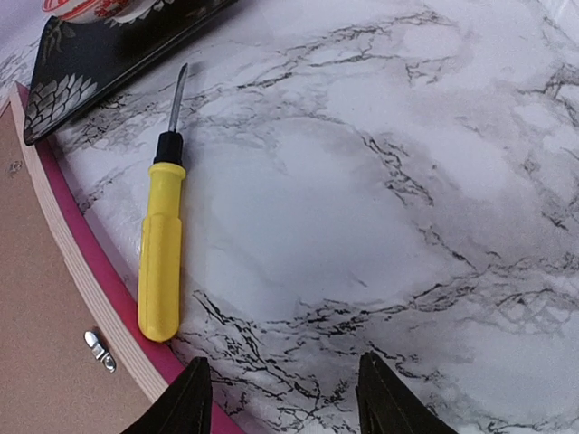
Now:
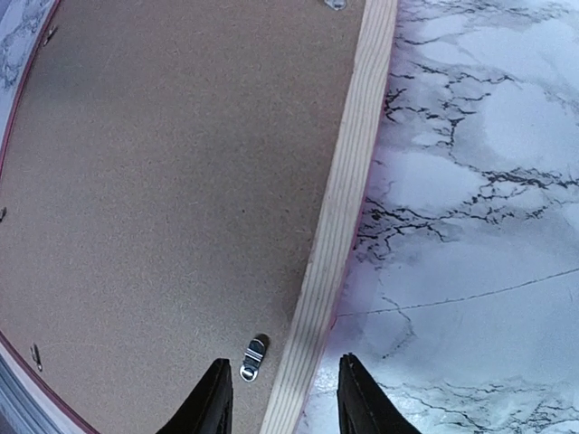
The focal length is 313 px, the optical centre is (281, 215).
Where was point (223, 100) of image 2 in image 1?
out of view
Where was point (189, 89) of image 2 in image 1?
out of view
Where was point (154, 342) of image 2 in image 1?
out of view
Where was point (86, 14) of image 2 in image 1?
out of view
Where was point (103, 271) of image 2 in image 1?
out of view
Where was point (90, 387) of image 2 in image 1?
out of view
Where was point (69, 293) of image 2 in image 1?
out of view
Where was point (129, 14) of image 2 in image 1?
out of view
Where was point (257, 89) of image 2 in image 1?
out of view
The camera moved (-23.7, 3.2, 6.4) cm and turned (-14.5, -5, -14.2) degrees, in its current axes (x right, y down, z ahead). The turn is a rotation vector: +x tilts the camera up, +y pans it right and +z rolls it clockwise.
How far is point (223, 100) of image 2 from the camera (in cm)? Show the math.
In image 1: out of view, so can't triangulate
Depth ≈ 14.1 cm
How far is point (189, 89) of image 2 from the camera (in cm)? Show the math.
In image 1: out of view, so can't triangulate
Depth ≈ 14.8 cm
